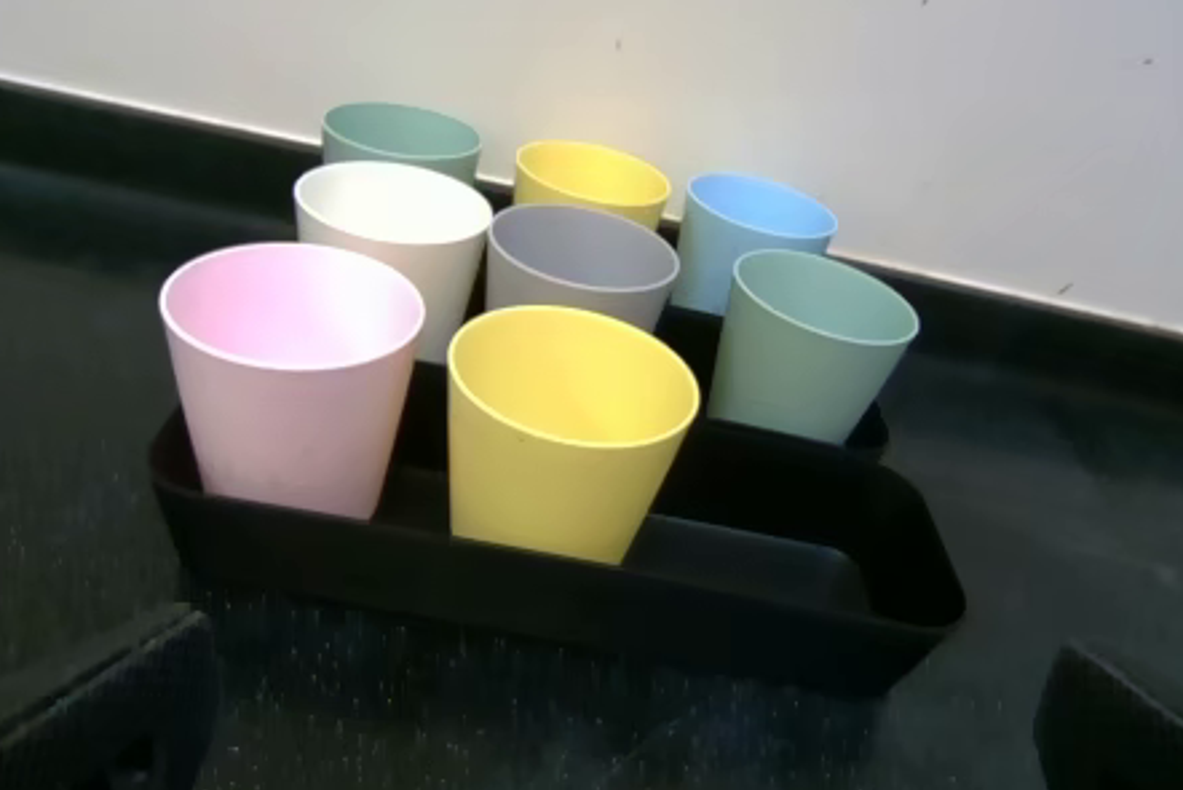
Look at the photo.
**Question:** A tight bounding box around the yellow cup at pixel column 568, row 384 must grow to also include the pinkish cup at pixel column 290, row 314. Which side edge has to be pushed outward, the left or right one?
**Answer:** left

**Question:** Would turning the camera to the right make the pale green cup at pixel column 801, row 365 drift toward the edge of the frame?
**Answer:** no

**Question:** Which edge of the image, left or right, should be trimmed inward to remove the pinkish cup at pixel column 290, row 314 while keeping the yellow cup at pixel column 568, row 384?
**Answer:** left

